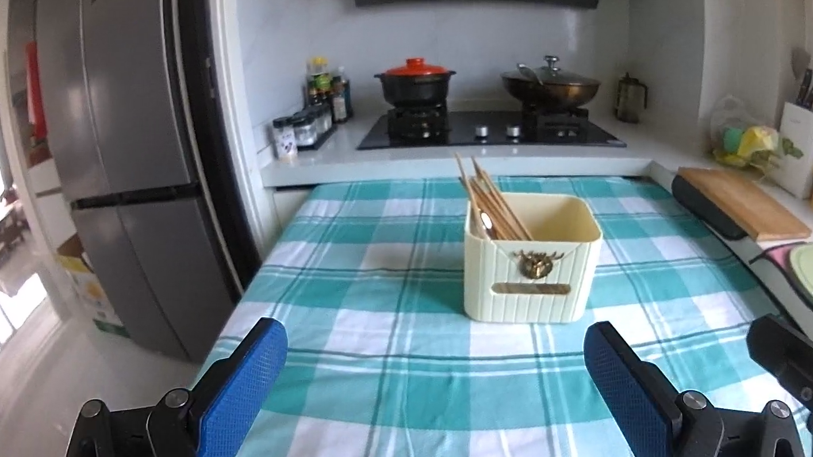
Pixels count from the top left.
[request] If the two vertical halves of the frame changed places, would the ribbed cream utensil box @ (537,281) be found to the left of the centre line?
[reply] yes
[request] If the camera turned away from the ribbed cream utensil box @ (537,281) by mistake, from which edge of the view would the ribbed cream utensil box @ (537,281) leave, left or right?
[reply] right
